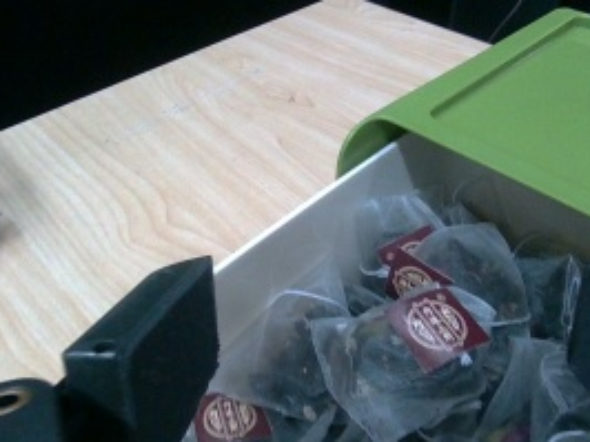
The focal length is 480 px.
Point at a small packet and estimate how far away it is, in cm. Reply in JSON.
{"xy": [464, 249], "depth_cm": 15.2}
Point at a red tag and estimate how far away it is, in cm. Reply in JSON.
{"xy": [438, 329], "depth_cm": 12.1}
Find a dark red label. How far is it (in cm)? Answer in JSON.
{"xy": [413, 274], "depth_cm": 14.4}
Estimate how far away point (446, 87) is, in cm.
16.4
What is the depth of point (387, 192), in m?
0.171
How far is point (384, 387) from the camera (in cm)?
11.7
